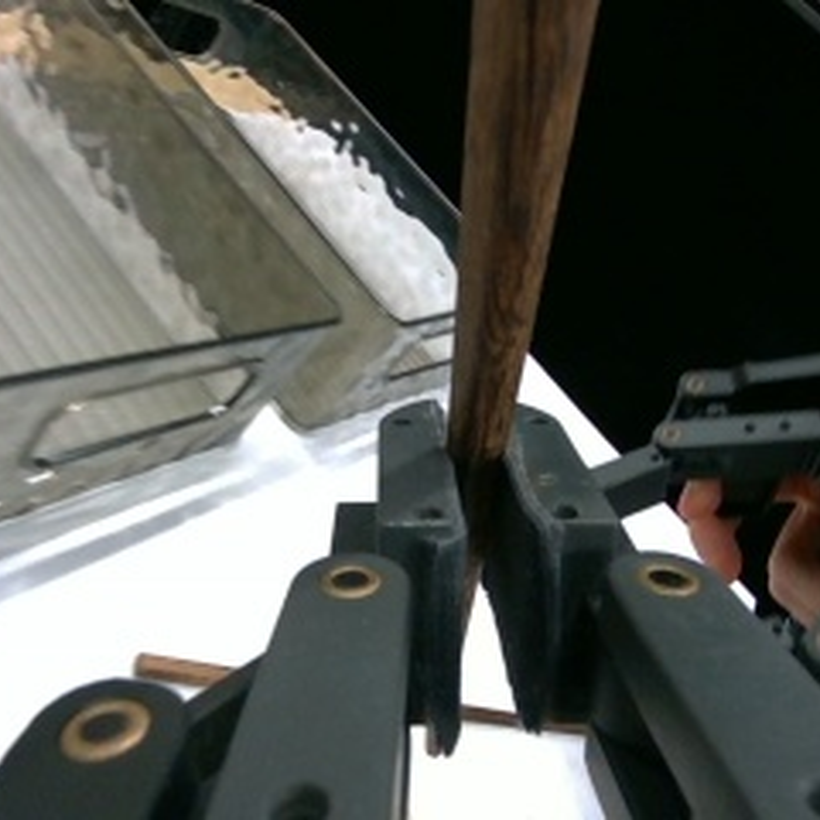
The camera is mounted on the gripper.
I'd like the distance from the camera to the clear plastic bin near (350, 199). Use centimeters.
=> I'd say 47.7 cm.
